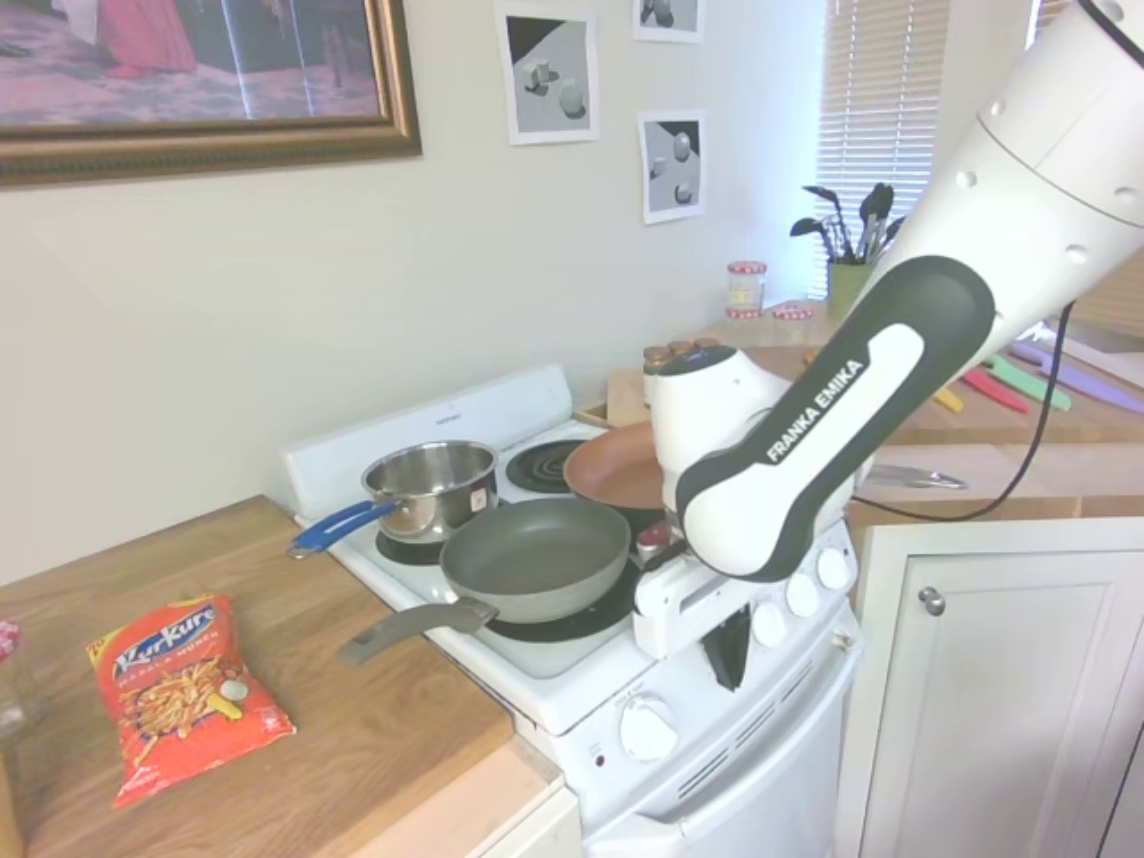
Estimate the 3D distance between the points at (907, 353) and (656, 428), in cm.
24.4
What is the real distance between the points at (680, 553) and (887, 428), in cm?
26.0
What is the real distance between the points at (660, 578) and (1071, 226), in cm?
38.5
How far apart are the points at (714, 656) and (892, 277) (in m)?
0.443
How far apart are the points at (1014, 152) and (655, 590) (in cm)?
40.0
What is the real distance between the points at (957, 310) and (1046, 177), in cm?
7.1
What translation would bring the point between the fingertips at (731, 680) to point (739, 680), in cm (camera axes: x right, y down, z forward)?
0.5, -0.3, -0.8
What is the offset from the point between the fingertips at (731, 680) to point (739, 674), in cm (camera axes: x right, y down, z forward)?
0.5, -0.9, -1.1
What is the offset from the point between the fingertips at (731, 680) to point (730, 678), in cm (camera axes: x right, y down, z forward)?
-0.7, -0.9, -2.1
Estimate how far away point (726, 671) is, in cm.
68.6
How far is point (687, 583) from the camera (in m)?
0.608
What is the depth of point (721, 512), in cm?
46.0
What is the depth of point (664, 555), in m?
0.605
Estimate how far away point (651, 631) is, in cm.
60.3
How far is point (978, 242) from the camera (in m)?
0.357
